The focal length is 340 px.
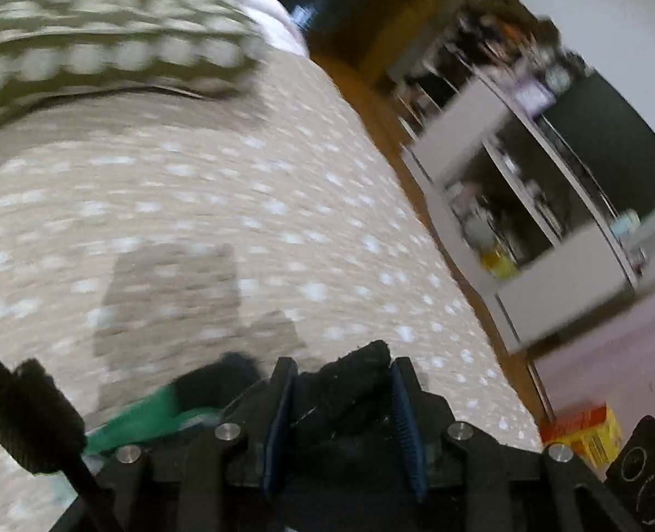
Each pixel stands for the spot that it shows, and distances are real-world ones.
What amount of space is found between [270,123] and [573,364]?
1.52 meters

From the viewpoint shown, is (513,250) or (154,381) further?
(513,250)

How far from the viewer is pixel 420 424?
0.257ft

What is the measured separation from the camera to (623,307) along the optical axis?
97.4 cm

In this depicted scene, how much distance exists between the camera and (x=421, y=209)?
1.63 meters

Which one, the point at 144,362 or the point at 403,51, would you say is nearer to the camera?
the point at 144,362

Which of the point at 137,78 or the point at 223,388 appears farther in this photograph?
the point at 137,78

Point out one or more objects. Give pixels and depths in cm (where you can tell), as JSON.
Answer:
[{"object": "dark screen", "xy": [616, 144], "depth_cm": 108.5}, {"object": "orange box", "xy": [585, 430], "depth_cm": 99.6}, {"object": "beige dotted bedspread", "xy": [181, 195], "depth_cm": 27.4}, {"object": "pants", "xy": [346, 393], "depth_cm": 10.5}, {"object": "green dotted pillow", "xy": [89, 52]}, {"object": "wooden floor", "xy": [380, 123], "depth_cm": 201.9}]

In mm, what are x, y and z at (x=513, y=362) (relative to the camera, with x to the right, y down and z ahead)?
(836, 430, 1317)

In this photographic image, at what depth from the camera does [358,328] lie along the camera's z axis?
0.29 meters

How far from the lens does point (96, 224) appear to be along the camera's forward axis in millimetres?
216

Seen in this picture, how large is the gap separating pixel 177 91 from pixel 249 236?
0.719ft

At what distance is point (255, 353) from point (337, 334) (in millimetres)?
75

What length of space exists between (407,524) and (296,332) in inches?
7.71

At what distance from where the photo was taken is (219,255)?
10.31 inches

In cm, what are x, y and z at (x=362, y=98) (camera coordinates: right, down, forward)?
(23.2, -116.3, 213.3)

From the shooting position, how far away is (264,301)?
0.26 m

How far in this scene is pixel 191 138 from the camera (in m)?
0.32
